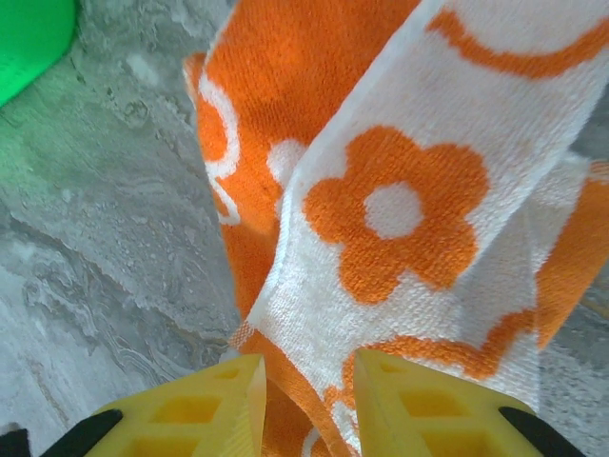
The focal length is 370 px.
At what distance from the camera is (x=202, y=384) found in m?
0.074

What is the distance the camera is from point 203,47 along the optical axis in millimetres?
196

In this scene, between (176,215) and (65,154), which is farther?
(65,154)

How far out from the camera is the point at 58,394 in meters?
0.290

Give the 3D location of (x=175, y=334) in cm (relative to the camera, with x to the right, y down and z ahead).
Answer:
(-7.7, 6.3, 22.0)

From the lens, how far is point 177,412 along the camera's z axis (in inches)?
2.82

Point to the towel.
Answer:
[380,239]

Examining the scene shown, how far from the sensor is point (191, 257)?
21.0 cm

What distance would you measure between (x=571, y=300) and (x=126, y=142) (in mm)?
241

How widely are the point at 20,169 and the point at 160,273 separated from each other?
0.178m

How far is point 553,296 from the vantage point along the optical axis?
0.117 m

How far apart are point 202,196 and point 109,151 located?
8.6 cm

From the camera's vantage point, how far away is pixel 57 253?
0.278 metres

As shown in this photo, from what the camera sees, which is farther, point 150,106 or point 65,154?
point 65,154

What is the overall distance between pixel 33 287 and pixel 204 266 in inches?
7.54

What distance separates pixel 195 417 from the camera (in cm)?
7.2

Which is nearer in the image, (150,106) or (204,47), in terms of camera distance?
(204,47)

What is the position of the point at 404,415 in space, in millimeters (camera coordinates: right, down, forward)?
(17, 31, 62)
